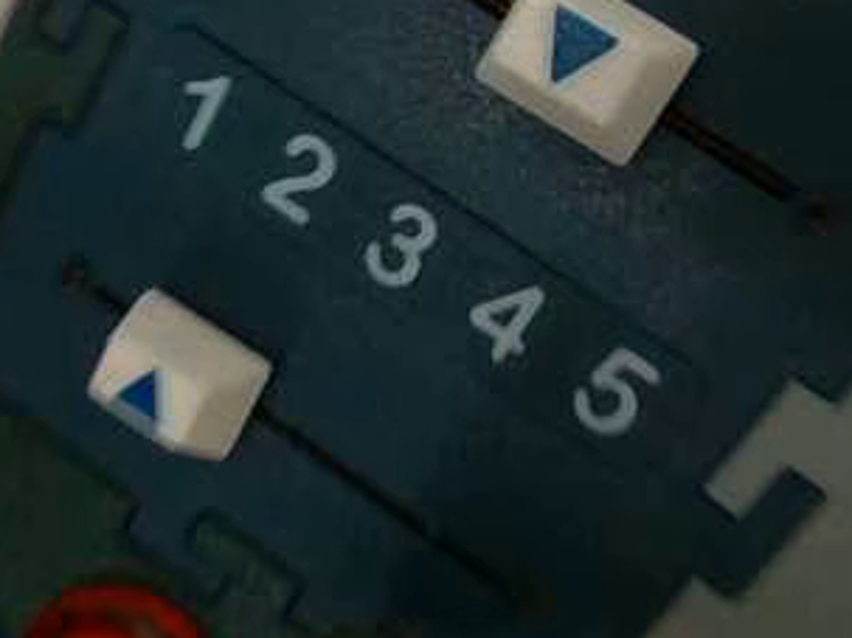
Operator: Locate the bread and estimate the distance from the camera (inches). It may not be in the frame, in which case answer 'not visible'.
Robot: not visible
Operator: Find the bottom slider. Give the pixel, then the depth in inches. It may not be in the frame, in which case answer 'not visible'.
Robot: (x=184, y=375), 5.6 in
